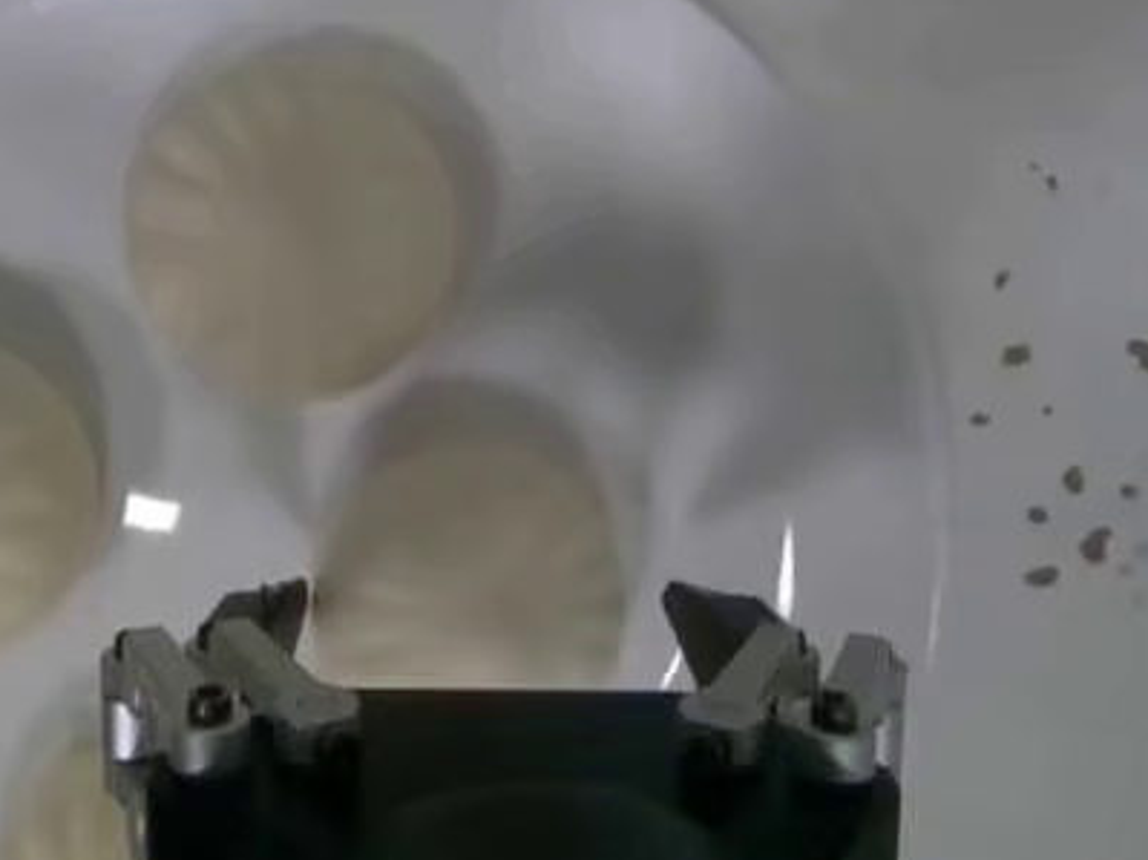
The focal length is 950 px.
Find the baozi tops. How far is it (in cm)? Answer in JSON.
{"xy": [300, 214], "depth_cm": 23.7}
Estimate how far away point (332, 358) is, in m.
0.243
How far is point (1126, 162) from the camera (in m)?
0.269
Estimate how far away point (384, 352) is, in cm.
24.4
